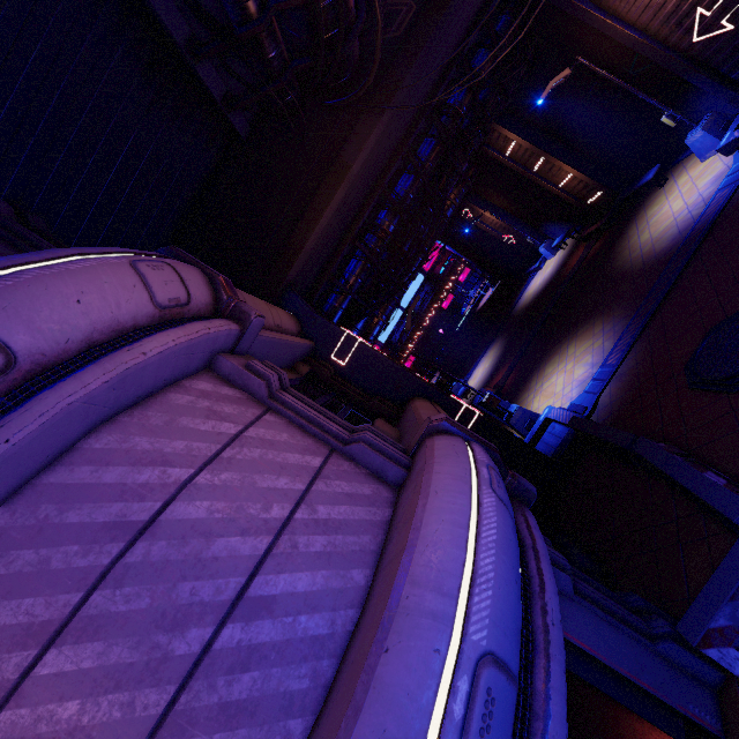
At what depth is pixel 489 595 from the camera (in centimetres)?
291

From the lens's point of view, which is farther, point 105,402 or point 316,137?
point 316,137

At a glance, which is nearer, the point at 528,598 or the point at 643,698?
the point at 528,598

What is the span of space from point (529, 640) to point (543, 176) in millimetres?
22771

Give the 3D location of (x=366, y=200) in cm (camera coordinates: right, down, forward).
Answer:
(-10, -580, 1267)

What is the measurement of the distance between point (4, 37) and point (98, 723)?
828 centimetres

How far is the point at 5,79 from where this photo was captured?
17.9 feet

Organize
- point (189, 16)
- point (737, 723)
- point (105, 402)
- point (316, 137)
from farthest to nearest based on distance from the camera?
point (316, 137)
point (189, 16)
point (737, 723)
point (105, 402)

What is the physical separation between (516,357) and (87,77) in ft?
62.6

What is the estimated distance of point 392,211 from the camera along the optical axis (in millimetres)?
13688

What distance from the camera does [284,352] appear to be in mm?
7871

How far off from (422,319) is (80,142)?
2159 inches

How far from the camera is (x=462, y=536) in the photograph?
10.7 feet

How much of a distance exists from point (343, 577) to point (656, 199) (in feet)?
62.0

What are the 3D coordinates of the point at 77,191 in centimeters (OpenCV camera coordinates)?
(-575, -352, 729)

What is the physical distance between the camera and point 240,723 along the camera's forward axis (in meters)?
2.75

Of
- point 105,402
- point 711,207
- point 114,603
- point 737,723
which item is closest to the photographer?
point 114,603

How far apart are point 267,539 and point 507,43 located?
17906 millimetres

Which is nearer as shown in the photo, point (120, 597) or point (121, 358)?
point (120, 597)

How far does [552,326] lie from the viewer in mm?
17766

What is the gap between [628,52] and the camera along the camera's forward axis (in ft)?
42.2

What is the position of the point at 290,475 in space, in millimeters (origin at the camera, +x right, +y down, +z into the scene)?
(-877, 1172, 4098)

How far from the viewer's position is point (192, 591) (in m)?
3.03
